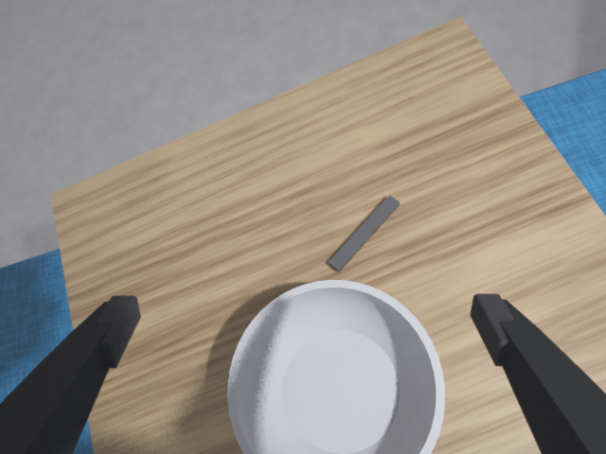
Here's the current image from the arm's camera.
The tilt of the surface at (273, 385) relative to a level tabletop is 42 degrees.
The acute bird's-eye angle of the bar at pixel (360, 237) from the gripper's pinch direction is 47 degrees.
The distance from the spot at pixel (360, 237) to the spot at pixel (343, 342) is 7.2 cm.
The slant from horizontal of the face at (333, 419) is 0 degrees.
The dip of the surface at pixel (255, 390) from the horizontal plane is 62 degrees.
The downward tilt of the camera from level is 66 degrees.
